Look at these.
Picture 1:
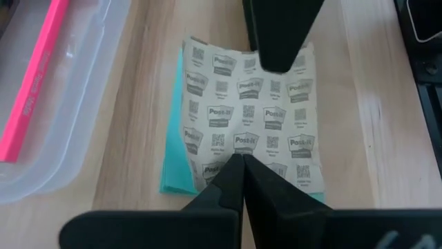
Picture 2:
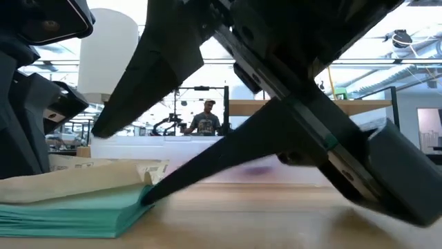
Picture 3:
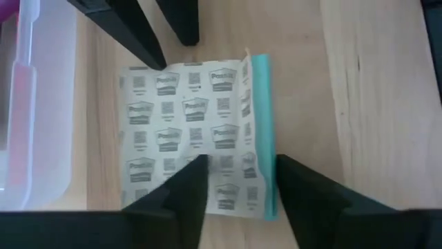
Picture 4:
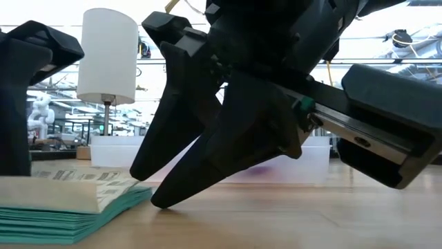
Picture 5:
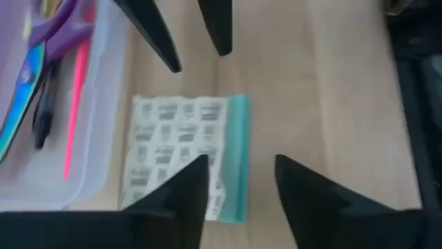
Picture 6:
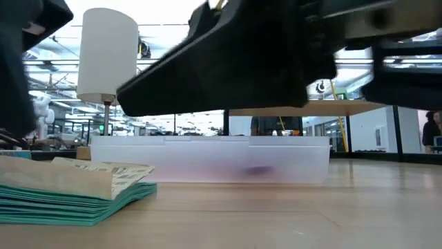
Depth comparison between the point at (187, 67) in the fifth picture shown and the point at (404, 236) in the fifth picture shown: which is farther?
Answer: The point at (187, 67) in the fifth picture shown
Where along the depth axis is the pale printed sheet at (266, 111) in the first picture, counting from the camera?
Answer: 10.6 centimetres
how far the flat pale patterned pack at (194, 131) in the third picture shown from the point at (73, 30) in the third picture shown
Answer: 10.1 centimetres
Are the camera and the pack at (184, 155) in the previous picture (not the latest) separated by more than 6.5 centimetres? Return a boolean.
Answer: True
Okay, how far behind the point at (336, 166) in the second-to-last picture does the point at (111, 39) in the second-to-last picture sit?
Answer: 2.6 centimetres
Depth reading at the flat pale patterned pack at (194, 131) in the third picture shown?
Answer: 11.6 centimetres
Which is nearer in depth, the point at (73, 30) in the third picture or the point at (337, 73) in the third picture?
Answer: The point at (337, 73) in the third picture
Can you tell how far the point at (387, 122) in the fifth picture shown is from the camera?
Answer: 12.8 centimetres
